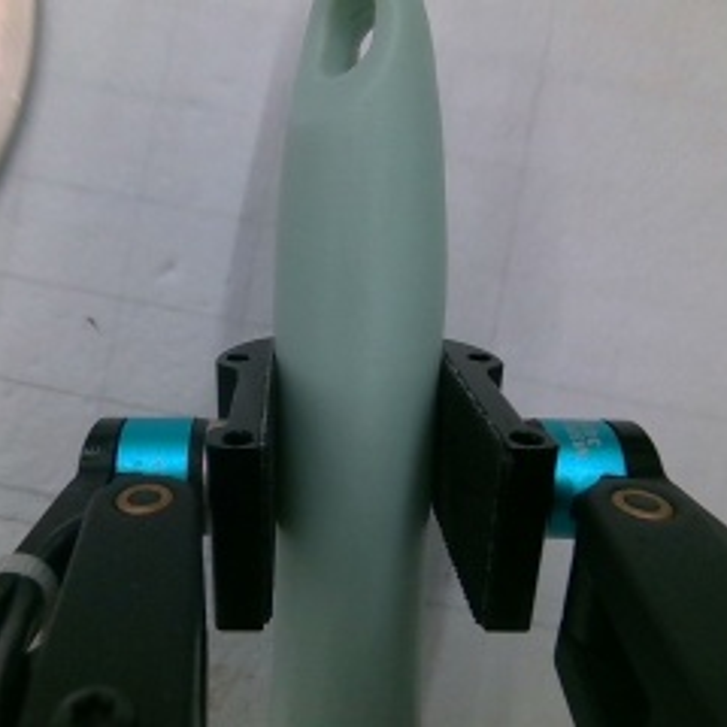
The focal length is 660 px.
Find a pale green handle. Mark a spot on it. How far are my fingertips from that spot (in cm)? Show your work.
Where the fingertips would meet: at (347, 401), depth ≈ 11.2 cm
Pale green handle: at (361, 204), depth ≈ 8.3 cm
Forward = object depth - fingertip depth = 8.3 - 11.2 = -2.9 cm
Right of the fingertips ≈ -0.1 cm
Down from the fingertips ≈ -2.7 cm
Straight-line distance = √(forward² + right² + down²) = √((-2.9)² + (-0.1)² + (-2.7)²) = 4.0 cm
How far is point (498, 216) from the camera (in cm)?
12.3
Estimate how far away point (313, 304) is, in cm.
8.7
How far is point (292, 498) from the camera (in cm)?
8.9
